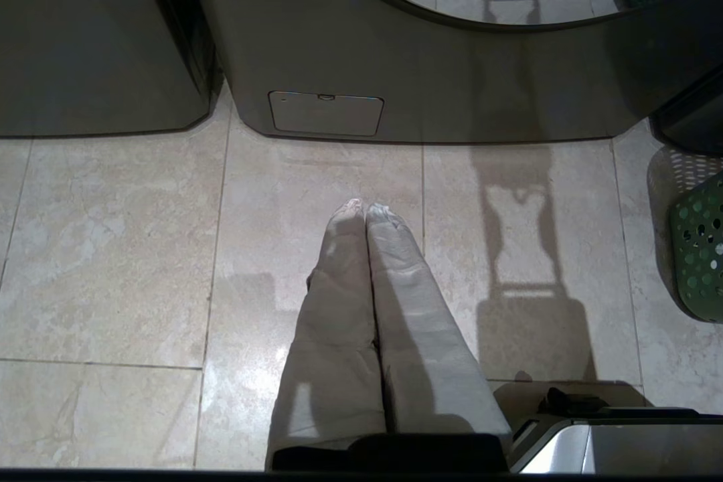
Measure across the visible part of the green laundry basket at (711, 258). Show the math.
Real size ≈ 20.9 cm
Edge pixels: (711, 178), (711, 321)
Size in the image = 321 − 178 = 143 px
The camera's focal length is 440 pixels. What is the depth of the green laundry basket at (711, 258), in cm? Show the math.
Depth = focal length × real size / size in the image = 440 × 20.9 / 143 = 64.3 cm
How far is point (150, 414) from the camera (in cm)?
64.7
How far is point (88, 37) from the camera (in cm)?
51.4
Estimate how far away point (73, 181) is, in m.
0.734
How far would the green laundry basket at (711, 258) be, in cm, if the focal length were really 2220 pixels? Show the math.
Depth = focal length × real size / size in the image = 2220 × 20.9 / 143 = 324.5 cm
